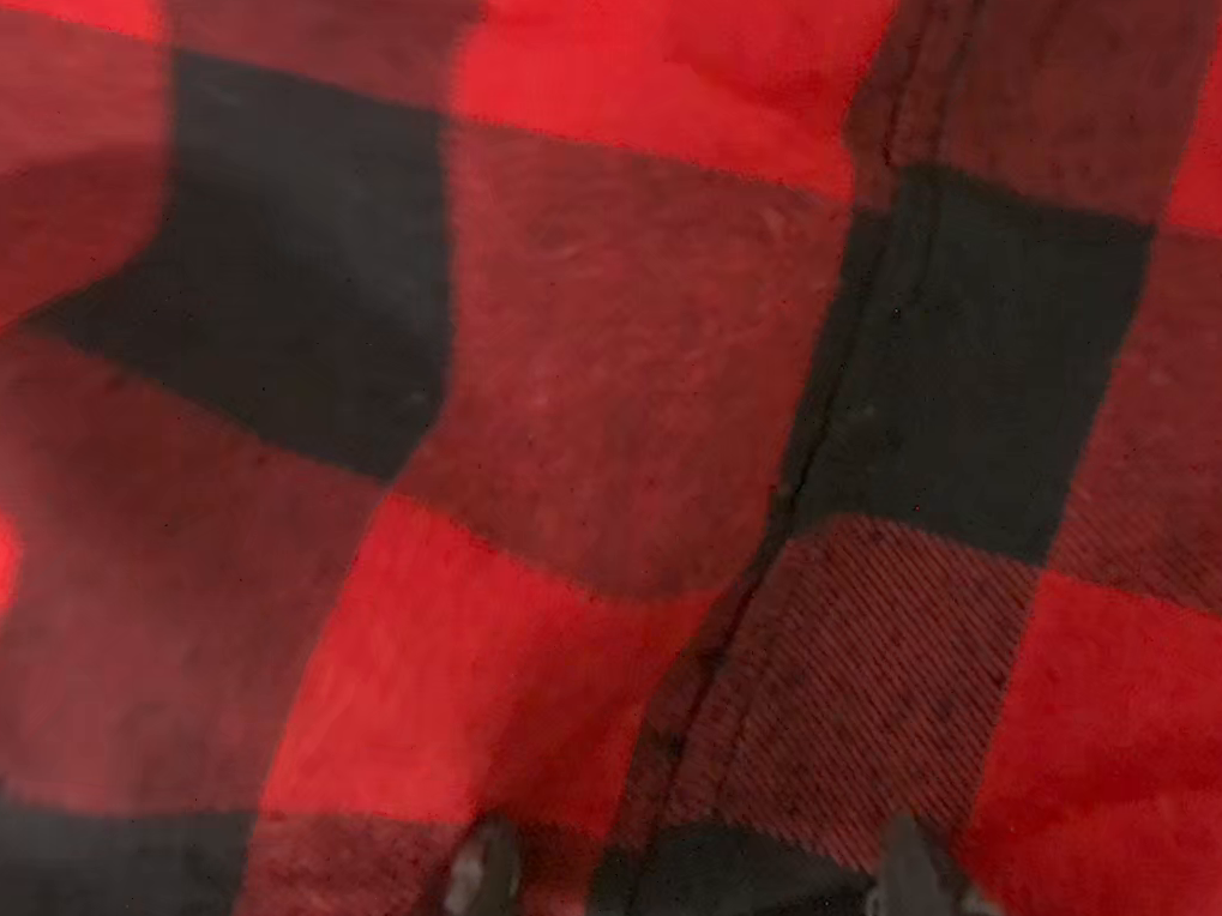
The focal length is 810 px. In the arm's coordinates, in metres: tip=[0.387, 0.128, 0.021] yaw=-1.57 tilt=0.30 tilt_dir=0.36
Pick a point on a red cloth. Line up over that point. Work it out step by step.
Red cloth: at (706, 264)
Spot straight below the gripper: (679, 856)
Offset right in the picture ≈ 0.002 m
Offset up in the picture ≈ 0.063 m
Picture right, in the arm's axes = (cos(yaw), sin(yaw)) = (cos(-1.57), sin(-1.57)) = (0.001, -1.000)
Picture up, in the arm's axes = (-sin(yaw), cos(yaw)) = (1.000, 0.001)
Move = offset right × picture right + offset up × picture up = 0.002 × (0.001, -1.000) + 0.063 × (1.000, 0.001) = (0.063, -0.002) m
Goal = tip + move = (0.387, 0.128) + (0.063, -0.002) = (0.450, 0.126) m
Length of the move = √(0.063² + (-0.002)²) = 0.063 m
Lined up already (within 0.02 m)? 0.063 ≥ 0.02, so no
